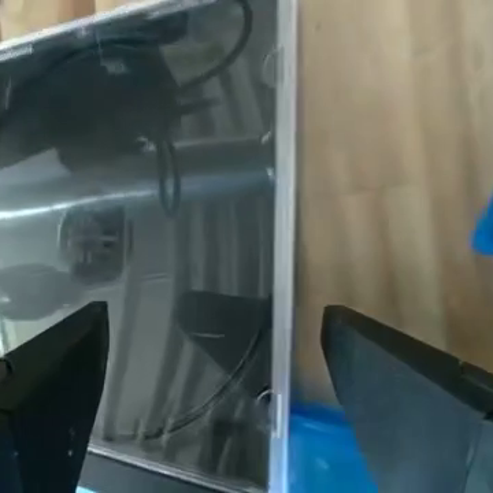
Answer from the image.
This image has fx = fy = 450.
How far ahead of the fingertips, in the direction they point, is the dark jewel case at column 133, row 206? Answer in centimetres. About 4.8 cm.
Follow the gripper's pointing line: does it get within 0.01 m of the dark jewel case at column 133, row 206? No.
